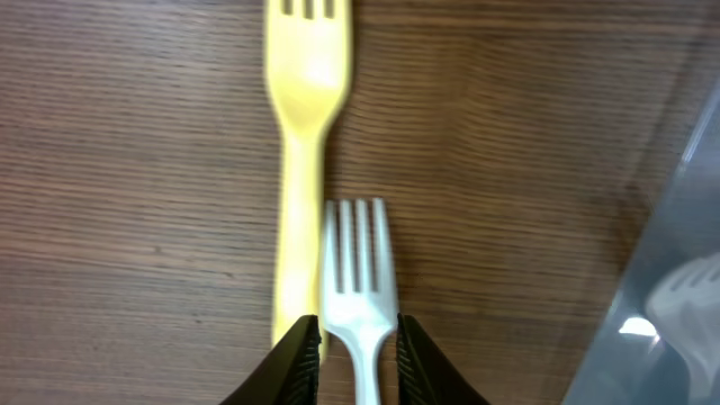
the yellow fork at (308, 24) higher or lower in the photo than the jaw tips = higher
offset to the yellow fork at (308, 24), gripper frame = left by 1.4 cm, then up by 7.3 cm, then forward by 4.7 cm
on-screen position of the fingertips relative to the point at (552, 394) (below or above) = above
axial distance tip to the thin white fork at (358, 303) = 3.1 cm
